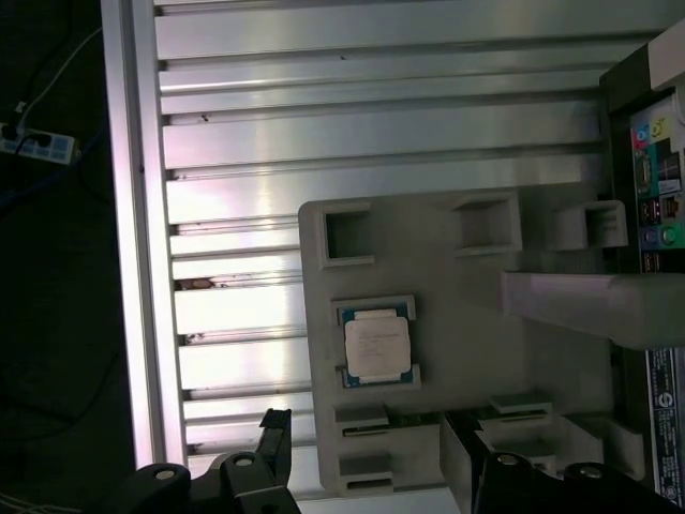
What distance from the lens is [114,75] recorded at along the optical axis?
0.988 feet

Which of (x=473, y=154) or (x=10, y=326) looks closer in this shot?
(x=473, y=154)

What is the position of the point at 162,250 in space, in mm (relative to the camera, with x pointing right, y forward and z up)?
(-129, 302, 5)

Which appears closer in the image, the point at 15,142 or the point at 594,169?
the point at 594,169

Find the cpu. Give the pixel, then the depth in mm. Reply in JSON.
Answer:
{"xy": [376, 344], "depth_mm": 285}

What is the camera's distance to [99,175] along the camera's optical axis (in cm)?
110.0

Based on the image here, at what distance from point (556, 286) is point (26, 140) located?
1292mm

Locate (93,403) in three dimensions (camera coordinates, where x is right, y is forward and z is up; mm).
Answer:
(-658, 1104, -387)

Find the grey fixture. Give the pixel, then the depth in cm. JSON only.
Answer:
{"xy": [460, 312], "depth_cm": 30.2}

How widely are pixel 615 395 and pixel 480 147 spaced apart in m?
0.207

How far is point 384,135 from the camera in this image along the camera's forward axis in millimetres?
308

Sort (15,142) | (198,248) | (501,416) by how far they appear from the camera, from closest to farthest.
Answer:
(501,416)
(198,248)
(15,142)

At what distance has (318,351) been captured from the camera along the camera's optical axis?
0.297m

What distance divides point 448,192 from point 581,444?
194mm

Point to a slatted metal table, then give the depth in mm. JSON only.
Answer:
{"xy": [322, 138], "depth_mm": 306}

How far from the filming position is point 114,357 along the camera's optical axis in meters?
1.104

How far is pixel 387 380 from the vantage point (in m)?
0.288

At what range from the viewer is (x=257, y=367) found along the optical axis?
30.4cm

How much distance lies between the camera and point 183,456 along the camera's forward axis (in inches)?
11.84

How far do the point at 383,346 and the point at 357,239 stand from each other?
0.076 metres
